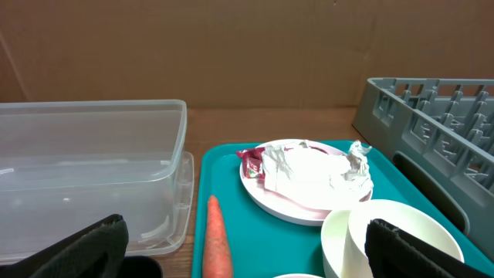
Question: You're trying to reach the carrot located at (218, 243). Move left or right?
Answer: left

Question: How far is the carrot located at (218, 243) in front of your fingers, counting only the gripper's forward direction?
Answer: 10.8 cm

